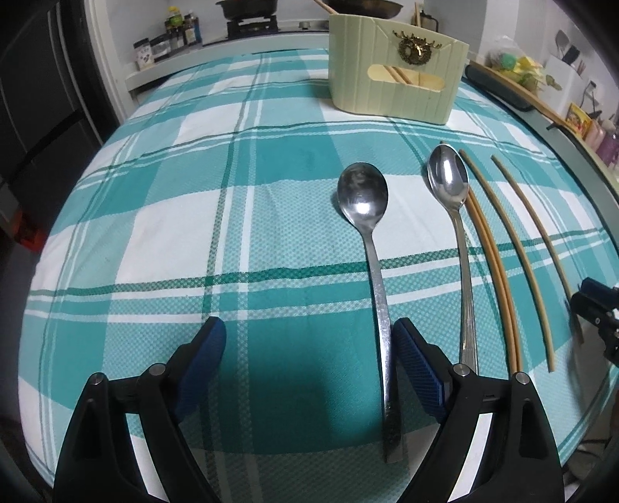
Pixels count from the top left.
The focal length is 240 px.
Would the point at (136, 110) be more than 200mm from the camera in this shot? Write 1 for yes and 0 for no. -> 1
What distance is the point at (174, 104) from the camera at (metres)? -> 0.298m.
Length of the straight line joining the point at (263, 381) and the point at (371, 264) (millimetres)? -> 86mm.
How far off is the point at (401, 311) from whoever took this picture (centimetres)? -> 11.9cm.
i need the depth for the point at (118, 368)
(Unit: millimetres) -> 98mm.
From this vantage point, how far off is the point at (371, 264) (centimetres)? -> 13.3cm.
